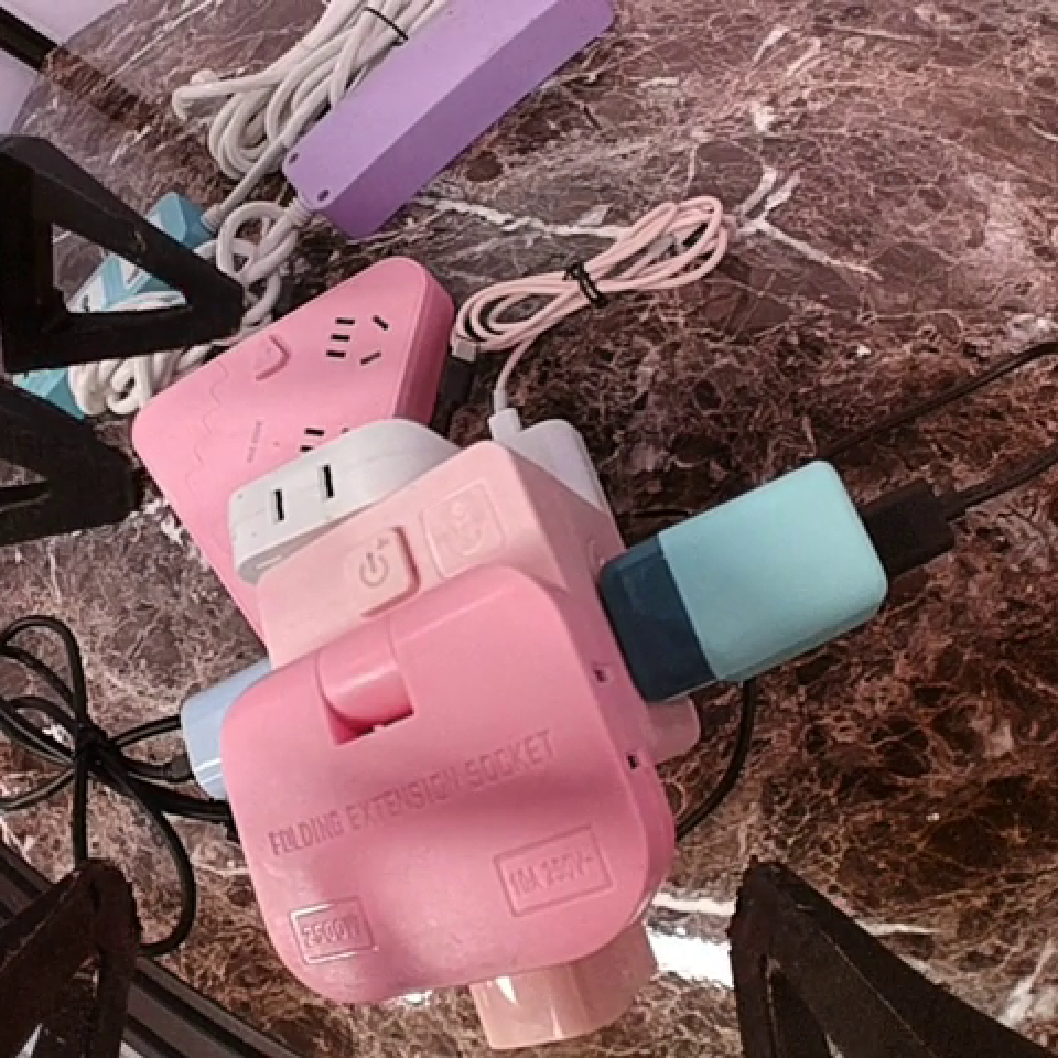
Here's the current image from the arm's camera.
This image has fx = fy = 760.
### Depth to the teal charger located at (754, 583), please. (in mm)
112

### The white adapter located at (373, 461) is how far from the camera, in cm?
14.0

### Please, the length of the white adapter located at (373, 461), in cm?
4.6

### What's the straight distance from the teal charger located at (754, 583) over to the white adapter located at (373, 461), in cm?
7.1

